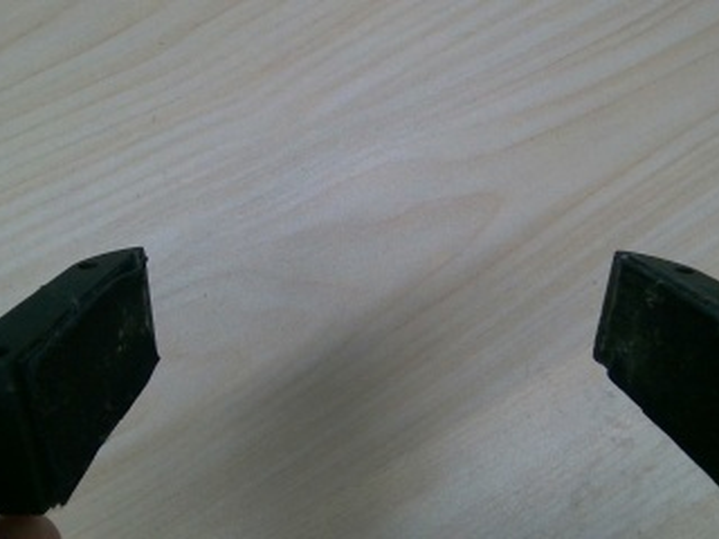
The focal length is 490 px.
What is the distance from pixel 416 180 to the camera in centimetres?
16.4

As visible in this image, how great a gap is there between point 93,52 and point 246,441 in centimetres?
14.4

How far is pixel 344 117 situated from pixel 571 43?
0.290 ft

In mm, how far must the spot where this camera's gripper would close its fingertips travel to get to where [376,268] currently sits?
44

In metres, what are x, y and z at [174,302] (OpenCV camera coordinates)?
(-0.058, 0.010, 0.150)

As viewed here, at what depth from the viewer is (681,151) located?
6.74 inches

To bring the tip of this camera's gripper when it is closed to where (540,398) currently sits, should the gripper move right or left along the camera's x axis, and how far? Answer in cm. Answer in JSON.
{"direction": "right", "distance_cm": 4.9}

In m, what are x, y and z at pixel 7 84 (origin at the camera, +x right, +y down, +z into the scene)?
(-0.123, -0.065, 0.165)

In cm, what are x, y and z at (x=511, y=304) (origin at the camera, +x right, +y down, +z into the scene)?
(4.8, 1.1, 15.5)

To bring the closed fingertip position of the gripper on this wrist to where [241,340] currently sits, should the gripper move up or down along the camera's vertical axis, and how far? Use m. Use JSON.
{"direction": "down", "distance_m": 0.020}

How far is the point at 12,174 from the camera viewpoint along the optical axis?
15.7 cm

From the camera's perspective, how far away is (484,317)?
15.4 cm

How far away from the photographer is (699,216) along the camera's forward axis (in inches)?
6.53

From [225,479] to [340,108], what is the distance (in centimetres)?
12.4

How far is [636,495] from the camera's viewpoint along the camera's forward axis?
0.144 metres

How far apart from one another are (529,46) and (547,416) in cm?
12.9

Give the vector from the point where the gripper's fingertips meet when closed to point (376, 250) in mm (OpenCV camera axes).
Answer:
(0, -8, 45)

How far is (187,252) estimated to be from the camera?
154mm

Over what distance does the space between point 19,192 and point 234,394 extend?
0.323 ft

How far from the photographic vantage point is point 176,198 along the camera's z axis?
0.158 metres

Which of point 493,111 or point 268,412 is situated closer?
point 268,412

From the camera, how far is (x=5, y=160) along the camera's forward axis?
15.8 cm

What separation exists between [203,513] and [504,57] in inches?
7.06

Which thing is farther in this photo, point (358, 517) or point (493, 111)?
point (493, 111)
